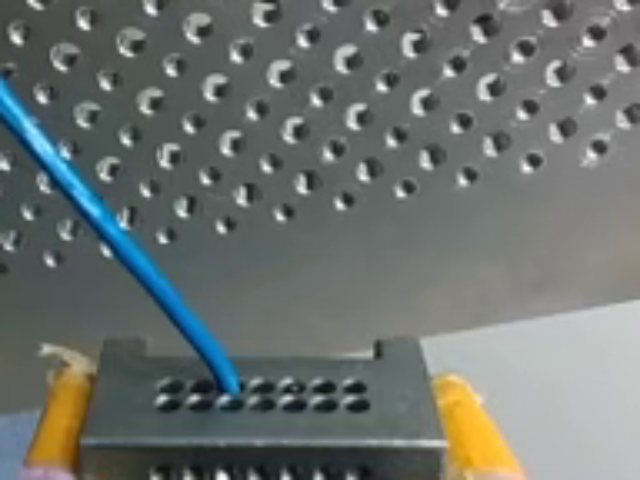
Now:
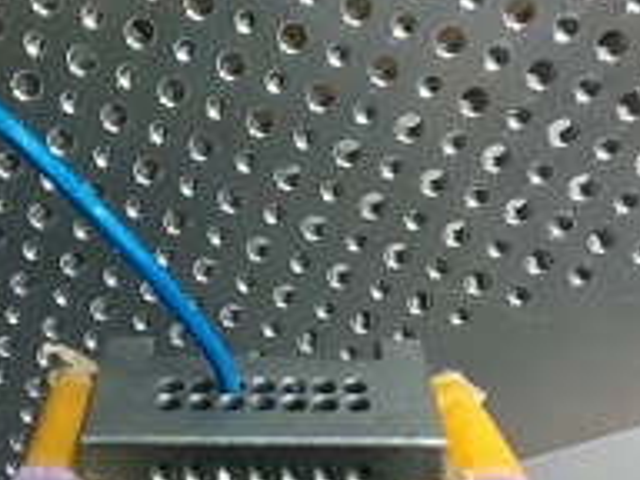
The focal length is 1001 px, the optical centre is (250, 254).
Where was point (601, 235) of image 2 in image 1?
[370, 163]
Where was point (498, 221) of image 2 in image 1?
[274, 136]
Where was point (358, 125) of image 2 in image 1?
[145, 13]
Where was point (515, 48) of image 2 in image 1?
out of view
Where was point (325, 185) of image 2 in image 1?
[103, 71]
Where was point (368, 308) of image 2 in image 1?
[133, 204]
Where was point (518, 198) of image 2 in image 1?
[296, 115]
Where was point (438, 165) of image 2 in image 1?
[222, 69]
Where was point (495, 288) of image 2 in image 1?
[262, 201]
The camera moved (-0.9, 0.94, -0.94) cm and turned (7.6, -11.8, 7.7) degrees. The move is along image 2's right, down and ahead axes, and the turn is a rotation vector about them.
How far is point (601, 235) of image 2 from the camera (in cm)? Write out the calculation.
Match in image 1: (370, 163)
Lens distortion: small
Corrected for the turn = (370, 163) rotated by (-7.6, 11.8, -7.7) degrees = (581, 265)
Disparity in y = 265 - 235 = 30 px
Pixels from centre = 265 - 254 = 11 px
Depth = (focal length * move down - pixels from centre * move ahead) / disparity = (1001 * 0.94 - 11 * (-0.94)) / 30 = (940.94 - (-10.34)) / 30 = 951.28 / 30 = 31.7 cm
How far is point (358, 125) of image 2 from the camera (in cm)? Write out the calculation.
Match in image 1: (145, 13)
Lens distortion: small
Corrected for the turn = (145, 13) rotated by (-7.6, 11.8, -7.7) degrees = (330, 152)
Disparity in x = 330 - 358 = -28 px
Pixels from centre = 330 - 250 = 80 px
Depth = (focal length * move right - pixels from centre * move ahead) / disparity = (1001 * (-0.9) - 80 * (-0.94)) / (-28) = (-900.9 - (-75.2)) / (-28) = -825.7 / (-28) = 29.5 cm
